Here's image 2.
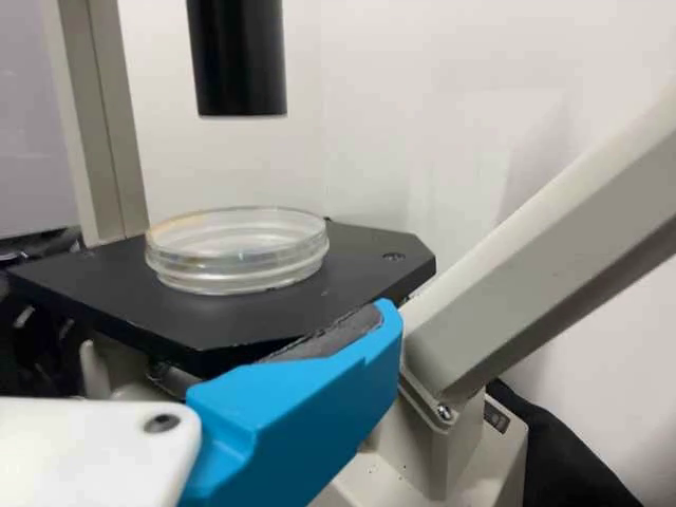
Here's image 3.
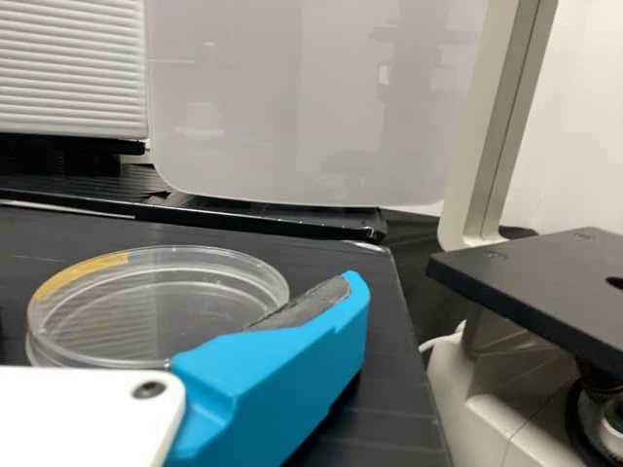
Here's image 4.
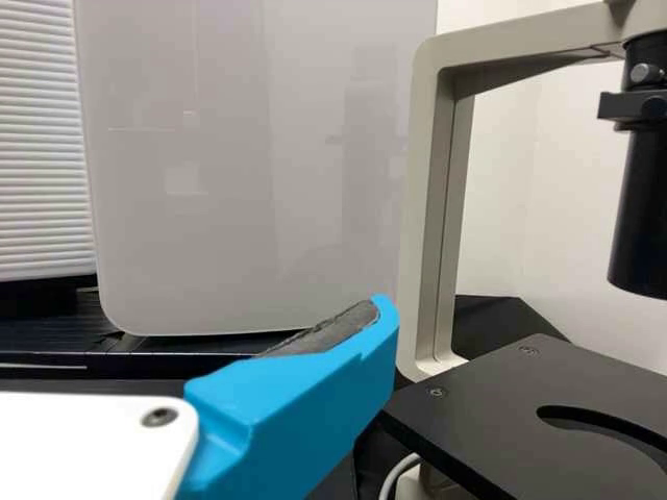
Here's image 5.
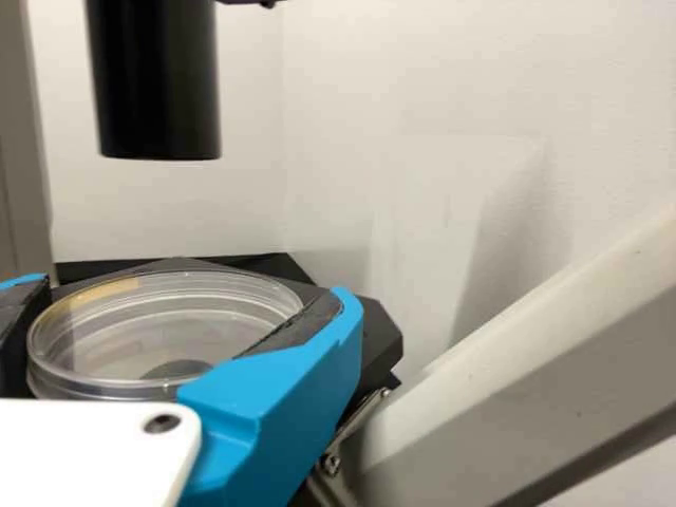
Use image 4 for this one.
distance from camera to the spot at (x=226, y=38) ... 13.1 inches
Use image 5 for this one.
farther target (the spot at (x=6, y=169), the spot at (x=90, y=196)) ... The spot at (x=90, y=196)
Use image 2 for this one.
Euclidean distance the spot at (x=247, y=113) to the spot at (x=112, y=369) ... 6.5 inches
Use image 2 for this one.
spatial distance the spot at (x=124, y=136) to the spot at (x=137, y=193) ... 1.5 inches
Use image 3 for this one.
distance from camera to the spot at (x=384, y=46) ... 12.5 inches
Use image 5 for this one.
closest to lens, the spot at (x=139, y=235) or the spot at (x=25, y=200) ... The spot at (x=25, y=200)
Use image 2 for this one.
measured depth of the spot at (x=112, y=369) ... 10.7 inches
